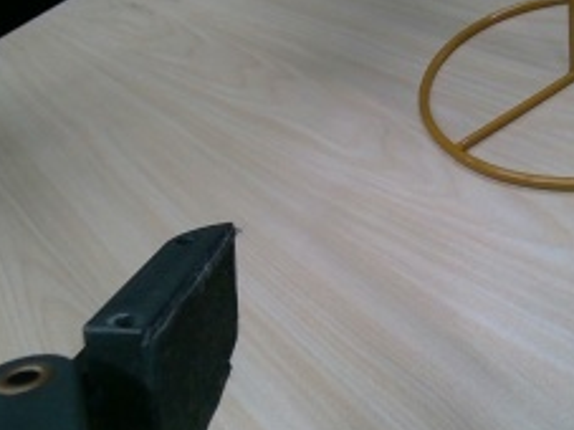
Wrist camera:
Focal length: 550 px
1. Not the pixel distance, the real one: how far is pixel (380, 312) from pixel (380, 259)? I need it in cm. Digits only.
2.7
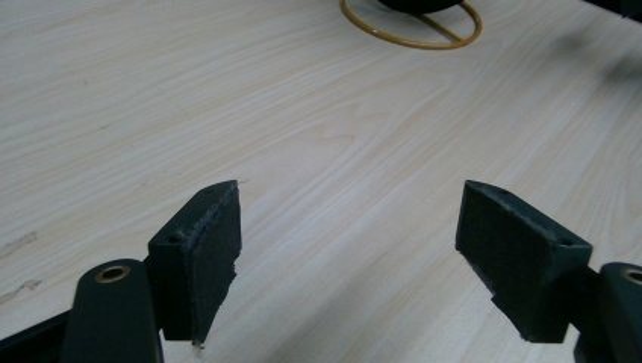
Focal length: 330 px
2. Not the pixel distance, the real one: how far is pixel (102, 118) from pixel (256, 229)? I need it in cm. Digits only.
13.8
